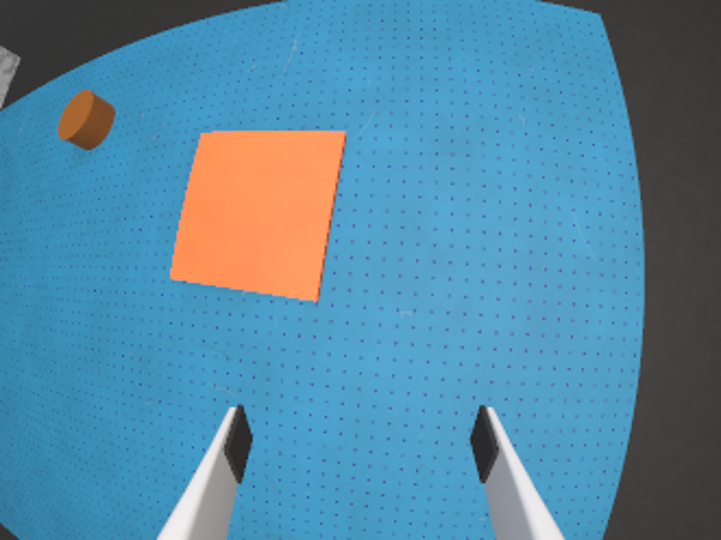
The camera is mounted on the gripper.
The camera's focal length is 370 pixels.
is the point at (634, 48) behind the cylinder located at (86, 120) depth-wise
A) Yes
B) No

A

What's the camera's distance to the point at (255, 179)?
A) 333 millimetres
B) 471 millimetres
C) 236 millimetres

C

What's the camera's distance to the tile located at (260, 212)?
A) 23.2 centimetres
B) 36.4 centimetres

A

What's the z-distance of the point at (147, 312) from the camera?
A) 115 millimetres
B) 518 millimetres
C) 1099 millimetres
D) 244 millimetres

D

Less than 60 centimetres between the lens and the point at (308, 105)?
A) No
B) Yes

B

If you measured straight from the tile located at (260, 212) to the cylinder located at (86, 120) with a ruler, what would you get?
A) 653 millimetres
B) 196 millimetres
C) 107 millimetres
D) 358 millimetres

B

